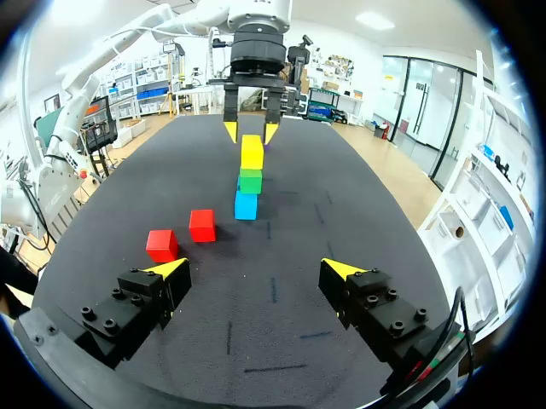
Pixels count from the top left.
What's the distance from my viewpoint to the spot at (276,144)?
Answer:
Maybe 19.0 inches.
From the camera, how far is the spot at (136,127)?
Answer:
Close to 95.6 inches.
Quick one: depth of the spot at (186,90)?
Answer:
The depth is 72.8 inches.
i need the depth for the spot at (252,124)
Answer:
Maybe 23.8 inches.
